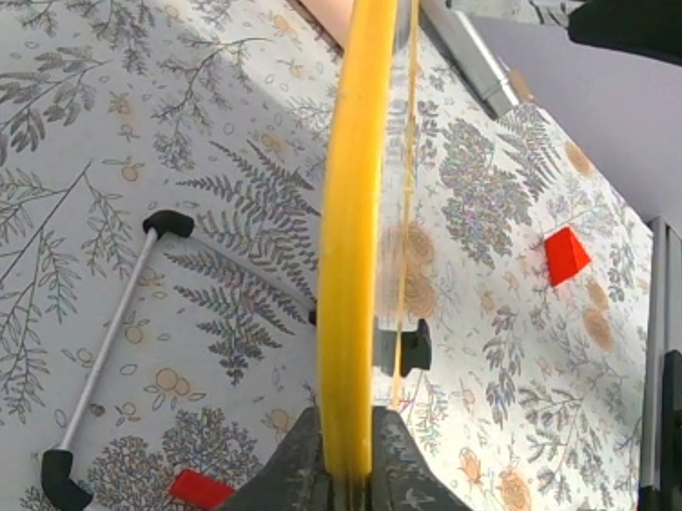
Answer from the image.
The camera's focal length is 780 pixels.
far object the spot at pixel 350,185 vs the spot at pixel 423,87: spot at pixel 423,87
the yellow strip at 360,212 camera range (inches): 3.7
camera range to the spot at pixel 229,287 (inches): 15.3
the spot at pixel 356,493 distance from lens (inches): 4.2
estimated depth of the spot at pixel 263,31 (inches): 20.7
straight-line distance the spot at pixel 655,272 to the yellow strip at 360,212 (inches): 29.2
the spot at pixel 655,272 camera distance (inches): 30.2
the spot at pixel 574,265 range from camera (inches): 24.2
